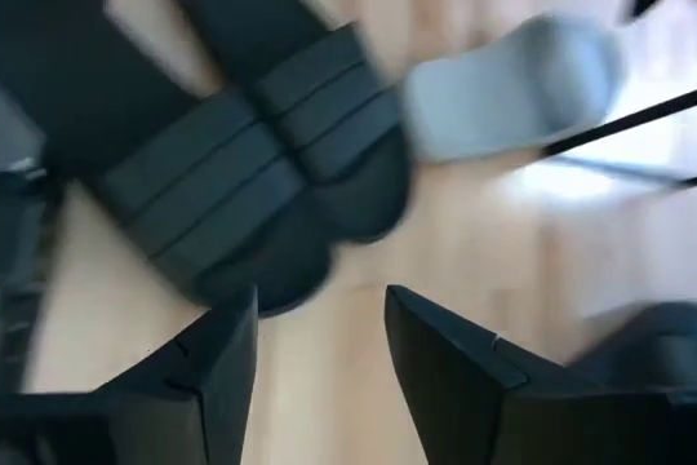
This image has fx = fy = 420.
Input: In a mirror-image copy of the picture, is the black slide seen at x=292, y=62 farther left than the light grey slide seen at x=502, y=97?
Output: no
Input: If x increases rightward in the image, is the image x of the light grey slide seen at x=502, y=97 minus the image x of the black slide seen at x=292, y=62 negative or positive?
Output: positive
